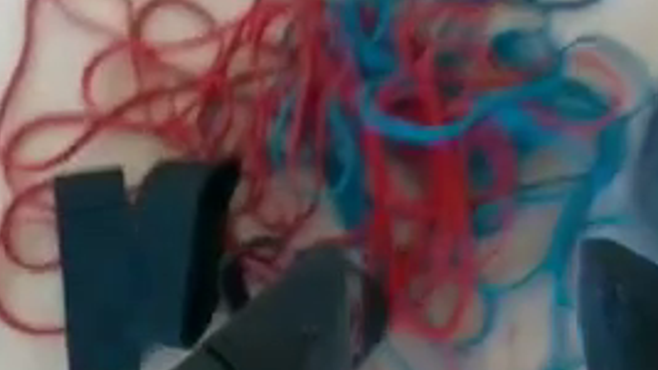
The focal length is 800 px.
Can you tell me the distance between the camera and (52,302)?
0.798 ft

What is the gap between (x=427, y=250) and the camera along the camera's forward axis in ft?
0.807

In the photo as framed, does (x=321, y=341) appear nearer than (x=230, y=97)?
Yes

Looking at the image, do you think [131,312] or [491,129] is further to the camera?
[491,129]

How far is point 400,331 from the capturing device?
0.811 ft

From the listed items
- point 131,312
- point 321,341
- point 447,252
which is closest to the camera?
point 321,341

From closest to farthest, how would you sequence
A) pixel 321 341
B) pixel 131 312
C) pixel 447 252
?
pixel 321 341, pixel 131 312, pixel 447 252

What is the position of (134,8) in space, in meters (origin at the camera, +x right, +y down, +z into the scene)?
(-0.064, -0.059, 0.270)

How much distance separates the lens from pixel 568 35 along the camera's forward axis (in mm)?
280

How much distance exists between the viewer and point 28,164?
25.3cm

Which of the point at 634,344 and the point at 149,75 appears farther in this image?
the point at 149,75

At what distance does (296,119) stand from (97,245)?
0.069m

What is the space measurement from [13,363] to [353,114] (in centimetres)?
12.1

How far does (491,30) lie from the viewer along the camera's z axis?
10.71 inches

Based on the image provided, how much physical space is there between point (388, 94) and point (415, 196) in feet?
0.107

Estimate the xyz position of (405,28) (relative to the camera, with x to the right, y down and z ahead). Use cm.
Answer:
(2.5, -5.1, 25.9)

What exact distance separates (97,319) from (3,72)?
89 millimetres

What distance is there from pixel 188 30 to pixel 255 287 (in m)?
0.089

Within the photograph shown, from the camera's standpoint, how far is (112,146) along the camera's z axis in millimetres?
256

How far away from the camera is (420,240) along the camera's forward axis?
245 millimetres

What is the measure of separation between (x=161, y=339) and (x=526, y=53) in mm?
149

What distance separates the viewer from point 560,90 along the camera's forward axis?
10.39 inches

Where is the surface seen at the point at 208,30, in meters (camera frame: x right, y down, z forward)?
(-0.040, -0.051, 0.269)
